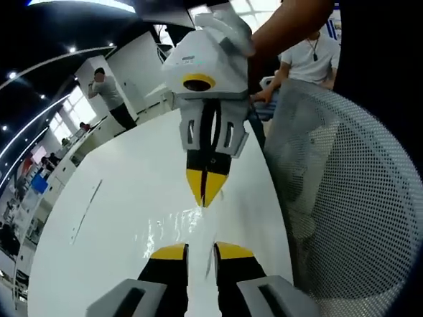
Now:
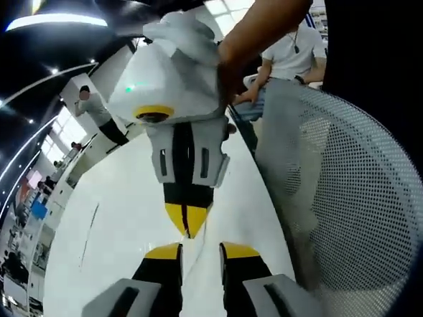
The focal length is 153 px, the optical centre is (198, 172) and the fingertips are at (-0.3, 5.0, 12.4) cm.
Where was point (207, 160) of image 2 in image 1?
[231, 133]
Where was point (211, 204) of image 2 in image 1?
[228, 174]
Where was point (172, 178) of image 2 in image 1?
[197, 146]
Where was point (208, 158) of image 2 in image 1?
[232, 131]
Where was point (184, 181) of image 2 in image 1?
[208, 149]
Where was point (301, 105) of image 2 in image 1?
[312, 102]
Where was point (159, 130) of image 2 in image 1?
[190, 103]
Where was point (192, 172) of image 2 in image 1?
[217, 141]
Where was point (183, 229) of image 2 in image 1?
[199, 197]
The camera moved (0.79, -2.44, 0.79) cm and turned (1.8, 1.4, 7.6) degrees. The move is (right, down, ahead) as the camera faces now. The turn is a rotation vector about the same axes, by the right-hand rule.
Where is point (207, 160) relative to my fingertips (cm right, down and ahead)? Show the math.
Match in image 1: (231, 133)
Lens distortion: small
Without the rotation = (231, 133) rotated by (-1.8, -1.4, -7.6) degrees = (222, 135)
Shift in y = 135 - 160 = -25 px
Pixels from centre = 135 - 172 = -37 px
Depth = (focal length · move down - pixels from centre · move ahead) / shift = (153 · (-2.44) - (-37) · 0.79) / (-25) = (-373.32 - (-29.23)) / (-25) = -344.09 / (-25) = 13.8 cm
Right of the camera = (x - centre x) · depth / focal length = (207 - 198) · 13.8 / 153 = 0.8 cm
Down from the camera = (y - centre y) · depth / focal length = (160 - 172) · 13.8 / 153 = -1.1 cm
From the fingertips = (right, down, depth) - fingertips = (0.8, -1.1, 13.8) - (-0.3, 5.0, 12.4) = (1.1, -6.1, 1.4) cm
Between the fingers? no
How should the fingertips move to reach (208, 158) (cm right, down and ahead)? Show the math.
Match in image 1: (232, 131)
Lens distortion: small
Without the rotation = (232, 131) rotated by (-1.8, -1.4, -7.6) degrees = (223, 132)
Shift in y = 132 - 158 = -26 px
Pixels from centre = 132 - 172 = -40 px
Depth = (focal length · move down - pixels from centre · move ahead) / shift = (153 · (-2.44) - (-40) · 0.79) / (-26) = (-373.32 - (-31.6)) / (-26) = -341.72 / (-26) = 13.1 cm
Right of the camera = (x - centre x) · depth / focal length = (208 - 198) · 13.1 / 153 = 0.9 cm
Down from the camera = (y - centre y) · depth / focal length = (158 - 172) · 13.1 / 153 = -1.2 cm
From the fingertips = (right, down, depth) - fingertips = (0.9, -1.2, 13.1) - (-0.3, 5.0, 12.4) = (1.2, -6.2, 0.7) cm
Between the fingers? no
